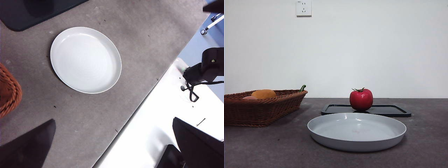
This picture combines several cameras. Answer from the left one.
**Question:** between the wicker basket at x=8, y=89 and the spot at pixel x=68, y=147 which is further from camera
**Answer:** spot at pixel x=68, y=147

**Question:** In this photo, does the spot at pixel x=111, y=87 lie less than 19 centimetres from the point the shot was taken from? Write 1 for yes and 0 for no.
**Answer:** 0

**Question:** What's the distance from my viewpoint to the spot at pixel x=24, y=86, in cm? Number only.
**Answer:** 34.2

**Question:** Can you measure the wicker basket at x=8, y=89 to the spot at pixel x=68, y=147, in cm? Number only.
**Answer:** 16.5

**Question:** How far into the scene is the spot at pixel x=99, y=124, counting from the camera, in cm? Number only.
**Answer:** 38.8

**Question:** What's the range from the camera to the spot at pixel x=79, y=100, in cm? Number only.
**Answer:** 38.5

